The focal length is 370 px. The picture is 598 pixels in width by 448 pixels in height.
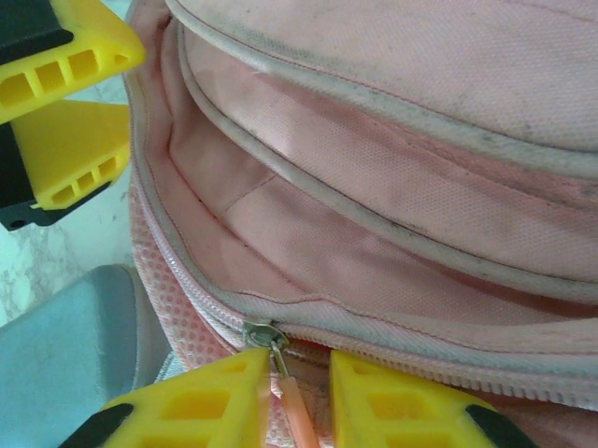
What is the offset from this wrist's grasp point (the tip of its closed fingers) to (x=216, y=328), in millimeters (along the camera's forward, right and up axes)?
(10, -24, 8)

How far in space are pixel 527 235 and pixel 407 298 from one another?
0.032 meters

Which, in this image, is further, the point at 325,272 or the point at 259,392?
the point at 325,272

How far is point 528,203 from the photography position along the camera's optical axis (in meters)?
0.075

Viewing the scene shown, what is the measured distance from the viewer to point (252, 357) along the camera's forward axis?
0.275 feet

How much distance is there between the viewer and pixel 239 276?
10.8cm

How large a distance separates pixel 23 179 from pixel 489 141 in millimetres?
173

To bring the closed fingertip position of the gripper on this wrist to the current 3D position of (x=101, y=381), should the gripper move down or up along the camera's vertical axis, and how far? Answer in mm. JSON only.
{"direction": "down", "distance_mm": 33}

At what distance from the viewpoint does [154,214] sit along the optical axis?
0.383 ft

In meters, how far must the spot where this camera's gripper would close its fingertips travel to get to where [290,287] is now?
0.022

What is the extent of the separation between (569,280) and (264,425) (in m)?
0.074

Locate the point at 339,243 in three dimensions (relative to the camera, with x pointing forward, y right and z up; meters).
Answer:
(0.104, 0.011, -0.005)

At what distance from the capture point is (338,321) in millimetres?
81

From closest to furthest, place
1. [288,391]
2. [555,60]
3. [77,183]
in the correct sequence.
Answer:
1. [555,60]
2. [288,391]
3. [77,183]

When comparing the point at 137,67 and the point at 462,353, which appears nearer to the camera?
the point at 462,353

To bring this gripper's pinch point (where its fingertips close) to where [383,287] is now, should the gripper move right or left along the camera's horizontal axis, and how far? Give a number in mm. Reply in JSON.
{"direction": "right", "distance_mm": 22}

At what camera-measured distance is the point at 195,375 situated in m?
0.075

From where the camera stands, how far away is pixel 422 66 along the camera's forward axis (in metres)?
0.074

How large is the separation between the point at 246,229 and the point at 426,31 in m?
0.071

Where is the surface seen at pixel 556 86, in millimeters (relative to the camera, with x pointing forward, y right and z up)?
(63, 44, 24)

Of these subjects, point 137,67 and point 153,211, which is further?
point 137,67

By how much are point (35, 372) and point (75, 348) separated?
3.3 cm

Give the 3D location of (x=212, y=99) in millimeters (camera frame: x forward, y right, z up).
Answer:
(130, -31, 45)

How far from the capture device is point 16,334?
203mm

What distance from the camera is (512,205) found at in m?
0.076

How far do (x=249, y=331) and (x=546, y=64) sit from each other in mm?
83

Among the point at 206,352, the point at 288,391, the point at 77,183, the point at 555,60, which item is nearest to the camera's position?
the point at 555,60
